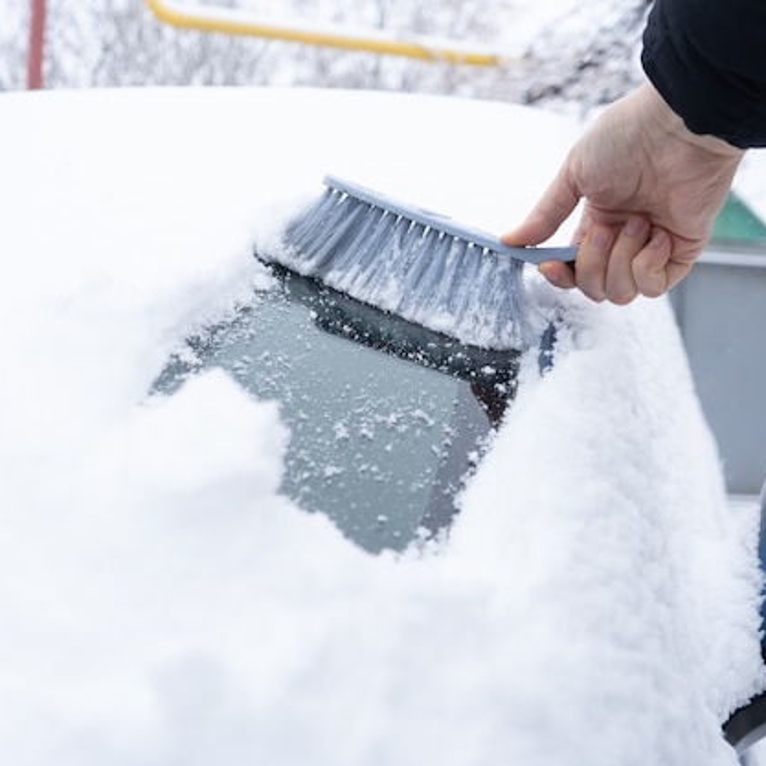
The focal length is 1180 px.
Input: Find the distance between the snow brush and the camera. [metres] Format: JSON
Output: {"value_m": 0.86}
